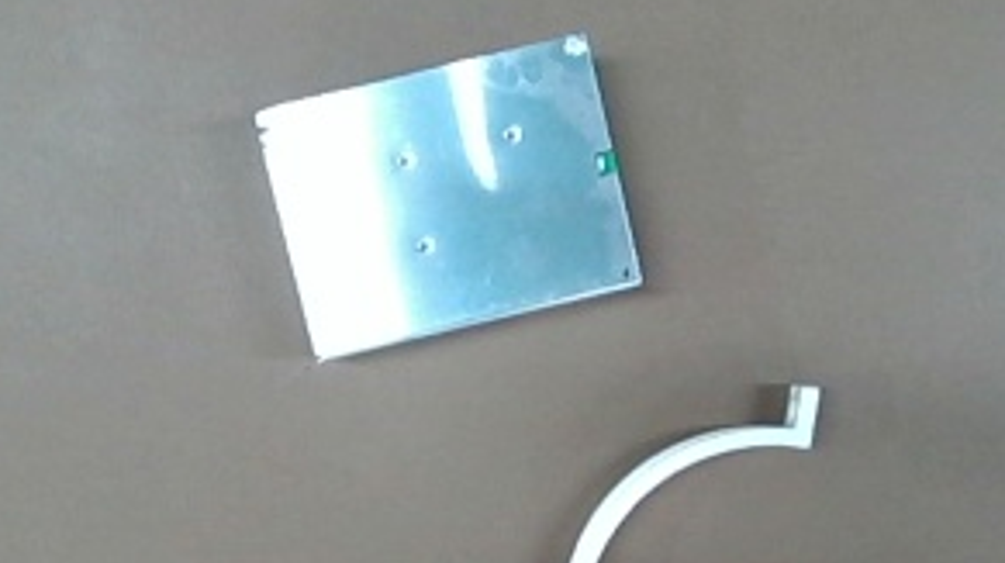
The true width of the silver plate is 13.1 centimeters.
